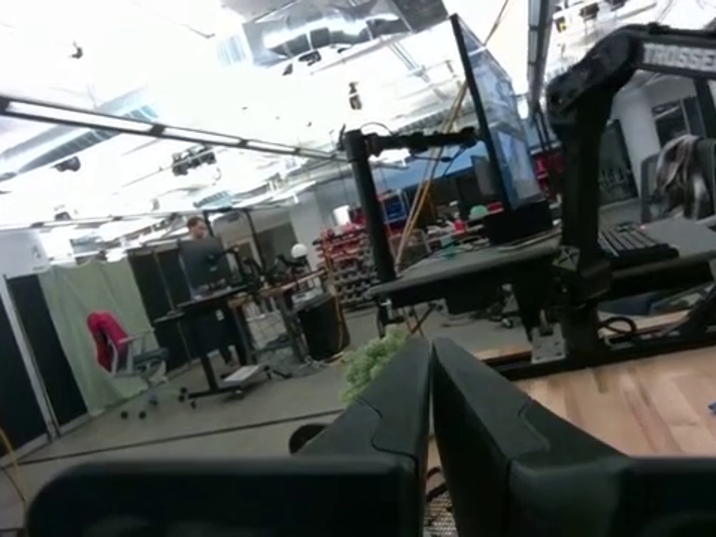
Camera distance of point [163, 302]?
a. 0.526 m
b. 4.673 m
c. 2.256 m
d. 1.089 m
b. 4.673 m
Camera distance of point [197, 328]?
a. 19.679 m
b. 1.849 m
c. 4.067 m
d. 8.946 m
c. 4.067 m
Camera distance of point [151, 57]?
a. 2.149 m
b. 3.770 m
b. 3.770 m
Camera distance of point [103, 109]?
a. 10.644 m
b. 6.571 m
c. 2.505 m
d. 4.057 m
d. 4.057 m
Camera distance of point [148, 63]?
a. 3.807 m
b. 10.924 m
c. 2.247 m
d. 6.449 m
a. 3.807 m
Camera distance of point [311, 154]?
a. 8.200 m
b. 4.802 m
b. 4.802 m
